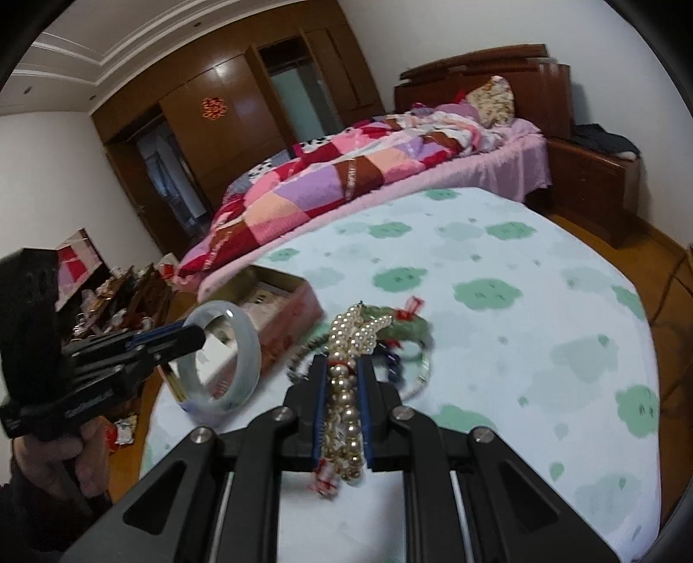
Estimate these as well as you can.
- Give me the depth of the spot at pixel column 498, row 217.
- Roughly 319 millimetres
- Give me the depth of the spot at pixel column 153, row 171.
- Roughly 3179 millimetres
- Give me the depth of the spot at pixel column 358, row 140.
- Roughly 1215 millimetres
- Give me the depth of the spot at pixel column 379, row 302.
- Roughly 296 millimetres
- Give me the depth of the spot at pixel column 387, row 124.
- Roughly 1343 millimetres
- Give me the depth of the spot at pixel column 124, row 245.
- Roughly 2110 millimetres
